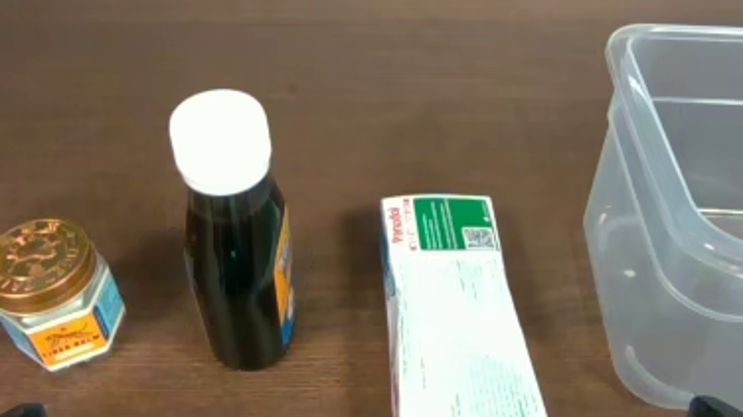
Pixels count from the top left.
- the small gold-lidded jar camera depth: 22.9 cm
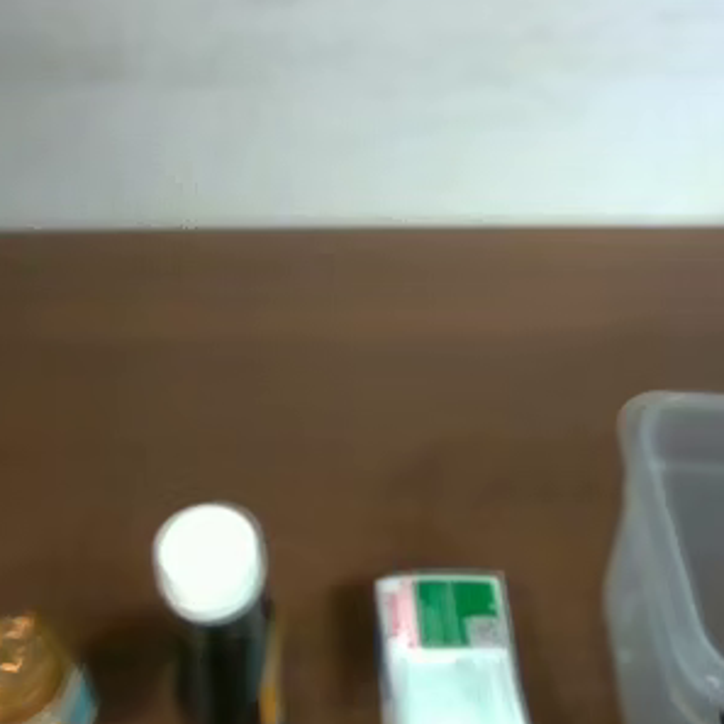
- the white cap camera depth: 23.2 cm
